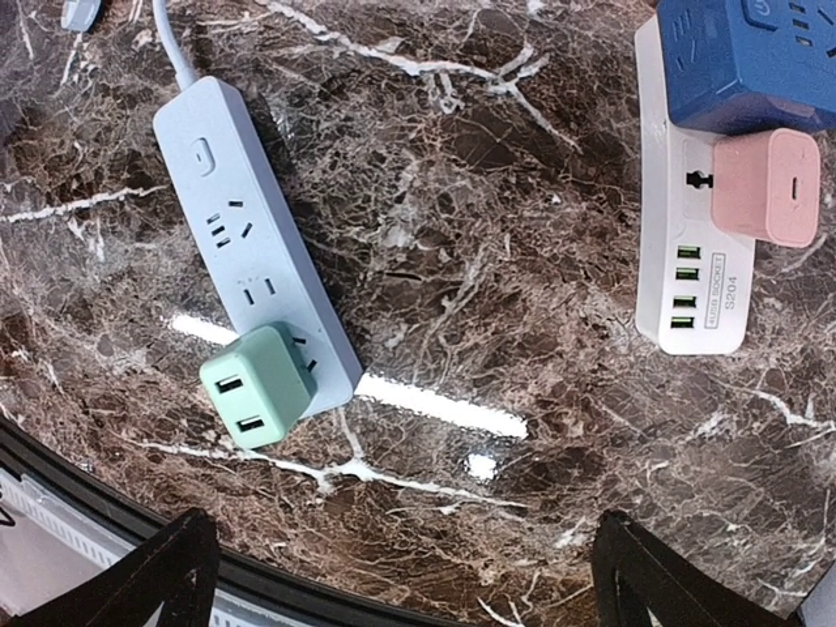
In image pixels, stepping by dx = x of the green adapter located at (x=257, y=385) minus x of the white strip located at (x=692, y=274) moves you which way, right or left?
Left.
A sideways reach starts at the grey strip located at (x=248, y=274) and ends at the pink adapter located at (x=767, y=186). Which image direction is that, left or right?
Right.
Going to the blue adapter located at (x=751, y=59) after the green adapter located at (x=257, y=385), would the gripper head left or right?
Right.
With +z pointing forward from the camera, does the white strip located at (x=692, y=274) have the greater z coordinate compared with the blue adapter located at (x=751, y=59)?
Yes.
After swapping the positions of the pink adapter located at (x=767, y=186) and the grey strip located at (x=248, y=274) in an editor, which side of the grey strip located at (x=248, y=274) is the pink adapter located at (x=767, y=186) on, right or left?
Left.
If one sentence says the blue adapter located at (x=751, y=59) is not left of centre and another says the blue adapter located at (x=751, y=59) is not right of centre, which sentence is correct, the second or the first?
The first.
